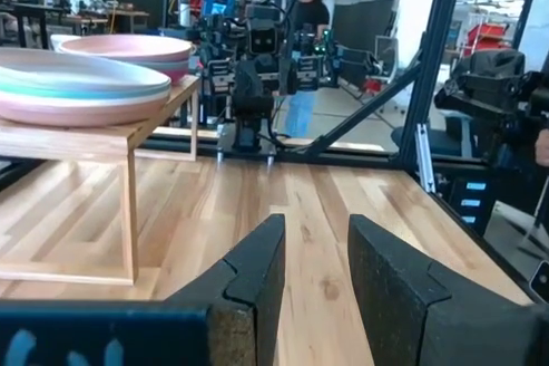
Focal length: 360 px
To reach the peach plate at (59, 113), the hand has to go left.
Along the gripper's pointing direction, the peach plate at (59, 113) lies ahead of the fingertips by 0.219m.
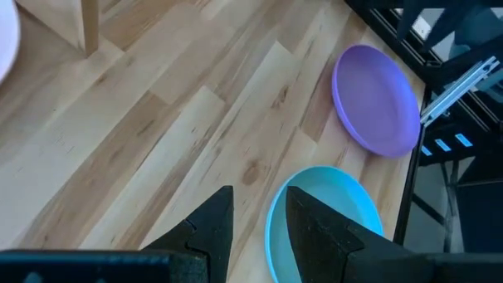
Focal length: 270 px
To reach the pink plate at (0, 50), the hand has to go left.
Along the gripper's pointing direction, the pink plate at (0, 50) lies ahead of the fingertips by 0.150m.
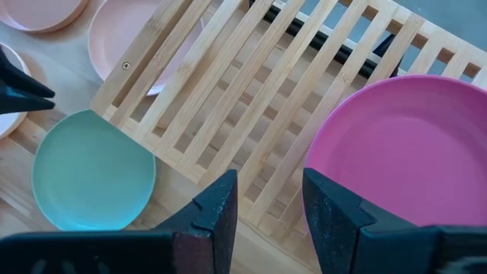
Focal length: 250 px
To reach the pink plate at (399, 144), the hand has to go right.
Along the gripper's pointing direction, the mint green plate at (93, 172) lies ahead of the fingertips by 0.267m.
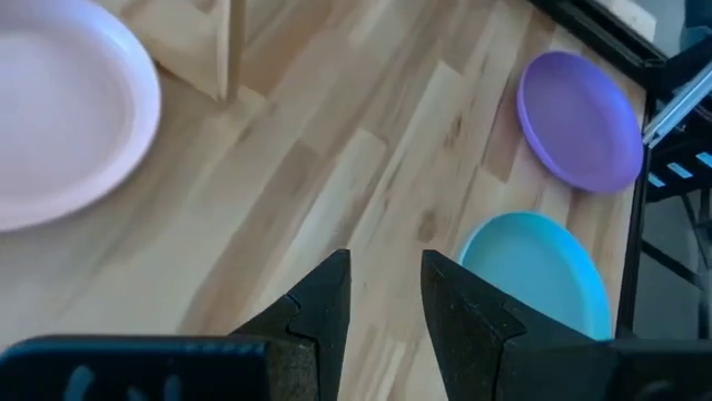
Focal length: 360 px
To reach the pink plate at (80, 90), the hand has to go left.
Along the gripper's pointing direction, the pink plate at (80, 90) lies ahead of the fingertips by 0.201m.
